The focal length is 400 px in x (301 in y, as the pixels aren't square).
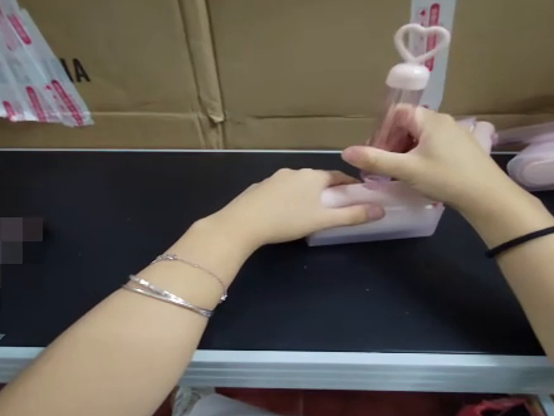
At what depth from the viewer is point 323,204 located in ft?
0.959

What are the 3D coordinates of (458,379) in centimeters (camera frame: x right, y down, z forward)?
(10.6, 13.3, 21.7)

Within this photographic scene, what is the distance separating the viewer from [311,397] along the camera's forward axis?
901mm

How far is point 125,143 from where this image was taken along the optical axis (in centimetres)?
55.3

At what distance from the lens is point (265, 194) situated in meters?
0.280

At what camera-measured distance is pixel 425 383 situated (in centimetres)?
21.9

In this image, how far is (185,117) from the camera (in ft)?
1.733

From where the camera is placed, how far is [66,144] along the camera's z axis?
55.7 cm

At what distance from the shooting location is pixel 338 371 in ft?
0.719

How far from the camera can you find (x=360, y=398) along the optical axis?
892 millimetres

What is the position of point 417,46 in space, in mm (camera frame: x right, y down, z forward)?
(156, -232, 459)

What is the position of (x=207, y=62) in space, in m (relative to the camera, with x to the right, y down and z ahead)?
(-0.079, -0.217, 0.484)

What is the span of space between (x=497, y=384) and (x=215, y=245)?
0.656 ft

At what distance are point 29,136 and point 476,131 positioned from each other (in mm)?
566
